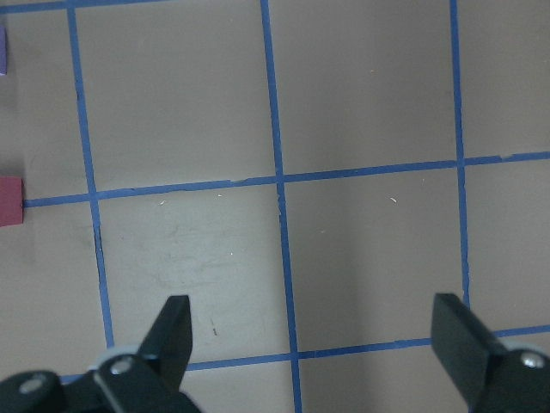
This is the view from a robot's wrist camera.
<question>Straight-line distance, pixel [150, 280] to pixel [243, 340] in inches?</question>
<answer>5.7</answer>
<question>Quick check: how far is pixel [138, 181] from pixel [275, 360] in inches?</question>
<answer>11.7</answer>
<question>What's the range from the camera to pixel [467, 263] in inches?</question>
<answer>21.3</answer>
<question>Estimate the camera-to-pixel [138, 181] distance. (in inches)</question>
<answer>20.2</answer>
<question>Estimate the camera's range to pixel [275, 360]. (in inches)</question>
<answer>21.2</answer>
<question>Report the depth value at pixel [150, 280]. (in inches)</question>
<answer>20.6</answer>
